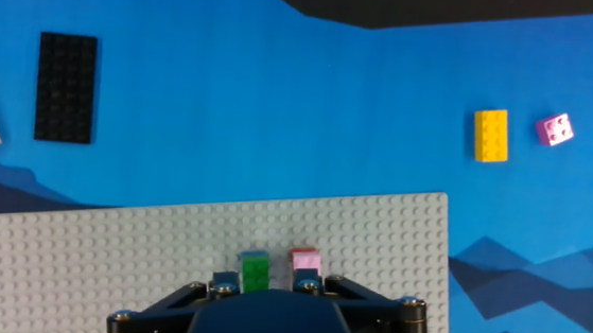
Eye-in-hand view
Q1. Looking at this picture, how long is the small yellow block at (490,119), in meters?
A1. It comes to about 0.03 meters.

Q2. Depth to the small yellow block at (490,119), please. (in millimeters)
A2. About 305 millimeters from the camera.

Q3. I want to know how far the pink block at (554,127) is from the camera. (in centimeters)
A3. Somewhere near 31 centimeters.

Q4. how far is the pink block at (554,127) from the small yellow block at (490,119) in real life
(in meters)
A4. The distance is about 0.04 meters.

